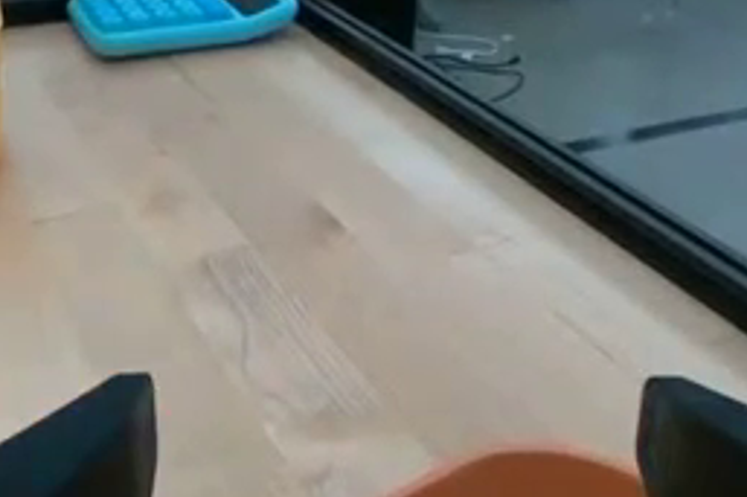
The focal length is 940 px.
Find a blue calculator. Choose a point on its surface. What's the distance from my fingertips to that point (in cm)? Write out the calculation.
Where the fingertips would meet: pixel (405, 407), depth ≈ 10.9 cm
Blue calculator: pixel (178, 4), depth ≈ 70.9 cm
Ahead = object depth - fingertip depth = 70.9 - 10.9 = 60.0 cm
Right of the fingertips ≈ -11.2 cm
Down from the fingertips ≈ -20.2 cm
Distance = √(ahead² + right² + down²) = √(60.0² + (-11.2)² + (-20.2)²) = 64.3 cm
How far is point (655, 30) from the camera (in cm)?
357.4
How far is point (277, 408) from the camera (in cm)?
35.4
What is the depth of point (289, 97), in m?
0.61
